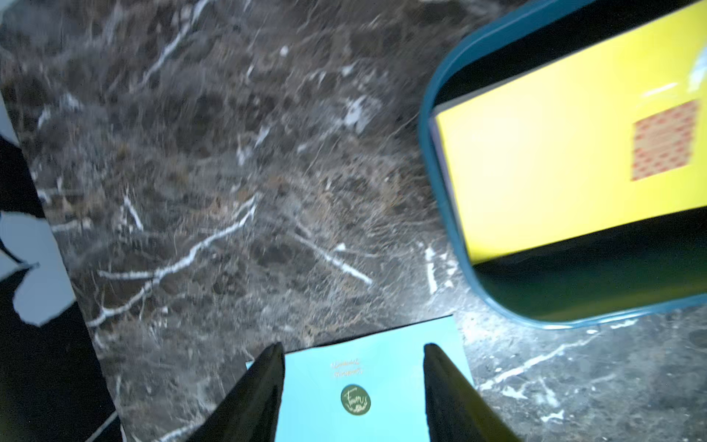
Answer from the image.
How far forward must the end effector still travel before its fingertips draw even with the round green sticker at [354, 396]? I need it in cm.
about 8.1 centimetres
